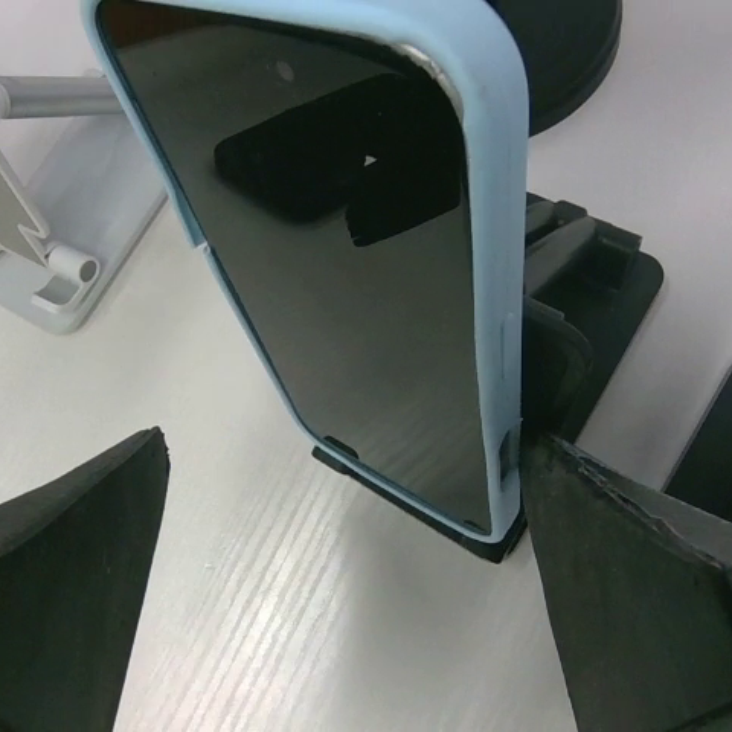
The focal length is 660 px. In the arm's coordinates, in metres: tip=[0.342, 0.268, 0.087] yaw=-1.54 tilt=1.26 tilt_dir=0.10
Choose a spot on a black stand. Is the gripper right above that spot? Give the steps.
Black stand: at (592, 281)
Spot straight below the gripper: (380, 484)
Gap right in the picture ≈ 0.071 m
Gap up in the picture ≈ 0.070 m
Picture right, in the arm's axes = (cos(yaw), sin(yaw)) = (cos(-1.54), sin(-1.54)) = (0.031, -1.000)
Picture up, in the arm's axes = (-sin(yaw), cos(yaw)) = (1.000, 0.031)
Move = gap right × picture right + gap up × picture up = 0.071 × (0.031, -1.000) + 0.070 × (1.000, 0.031) = (0.072, -0.069) m
Goal = tip + move = (0.342, 0.268) + (0.072, -0.069) = (0.414, 0.199) m
Length of the move = √(0.072² + (-0.069)²) = 0.100 m
Lined up (within 0.02 m)? 0.100 ≥ 0.02, so no
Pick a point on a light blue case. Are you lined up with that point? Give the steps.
Light blue case: at (449, 41)
Spot straight below the gripper: (380, 484)
Gap right in the picture ≈ 0.032 m
Gap up in the picture ≈ 0.027 m
Picture right, in the arm's axes = (cos(yaw), sin(yaw)) = (cos(-1.54), sin(-1.54)) = (0.031, -1.000)
Picture up, in the arm's axes = (-sin(yaw), cos(yaw)) = (1.000, 0.031)
Move = gap right × picture right + gap up × picture up = 0.032 × (0.031, -1.000) + 0.027 × (1.000, 0.031) = (0.028, -0.031) m
Goal = tip + move = (0.342, 0.268) + (0.028, -0.031) = (0.370, 0.237) m
Length of the move = √(0.028² + (-0.031)²) = 0.042 m
Lined up (within 0.02 m)? 0.042 ≥ 0.02, so no
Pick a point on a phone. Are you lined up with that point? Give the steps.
Phone: at (327, 113)
Spot straight below the gripper: (380, 484)
Gap right in the picture ≈ 0.014 m, after correcting for the viewing angle (in raw pixels, the point is left of the landing spot)
Gap up in the picture ≈ 0.030 m
Picture right, in the arm's axes = (cos(yaw), sin(yaw)) = (cos(-1.54), sin(-1.54)) = (0.031, -1.000)
Picture up, in the arm's axes = (-sin(yaw), cos(yaw)) = (1.000, 0.031)
Move = gap right × picture right + gap up × picture up = 0.014 × (0.031, -1.000) + 0.030 × (1.000, 0.031) = (0.030, -0.013) m
Goal = tip + move = (0.342, 0.268) + (0.030, -0.013) = (0.372, 0.255) m
Length of the move = √(0.030² + (-0.013)²) = 0.033 m
Lined up (within 0.02 m)? 0.033 ≥ 0.02, so no
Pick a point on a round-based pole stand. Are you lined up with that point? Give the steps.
Round-based pole stand: at (565, 31)
Spot straight below the gripper: (380, 484)
Gap right in the picture ≈ 0.073 m
Gap up in the picture ≈ 0.173 m
Picture right, in the arm's axes = (cos(yaw), sin(yaw)) = (cos(-1.54), sin(-1.54)) = (0.031, -1.000)
Picture up, in the arm's axes = (-sin(yaw), cos(yaw)) = (1.000, 0.031)
Move = gap right × picture right + gap up × picture up = 0.073 × (0.031, -1.000) + 0.173 × (1.000, 0.031) = (0.175, -0.068) m
Goal = tip + move = (0.342, 0.268) + (0.175, -0.068) = (0.517, 0.200) m
Length of the move = √(0.175² + (-0.068)²) = 0.188 m
Lined up (within 0.02 m)? 0.188 ≥ 0.02, so no
